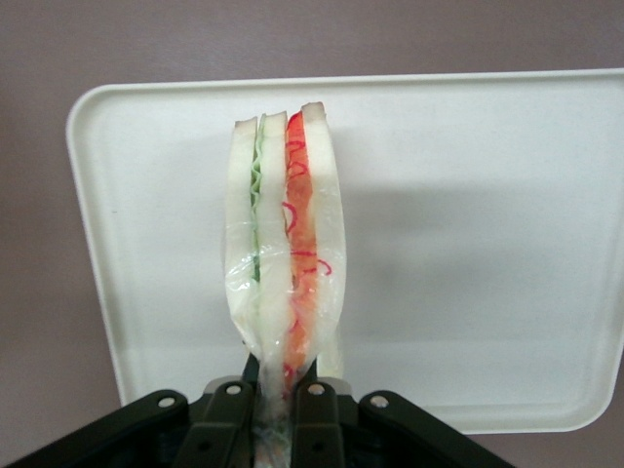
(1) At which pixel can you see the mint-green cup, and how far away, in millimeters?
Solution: I can't spot any mint-green cup.
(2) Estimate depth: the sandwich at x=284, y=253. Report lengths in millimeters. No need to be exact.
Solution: 148 mm.
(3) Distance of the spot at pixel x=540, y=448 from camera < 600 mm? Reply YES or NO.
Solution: YES.
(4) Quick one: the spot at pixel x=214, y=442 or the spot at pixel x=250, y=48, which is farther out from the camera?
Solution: The spot at pixel x=250, y=48.
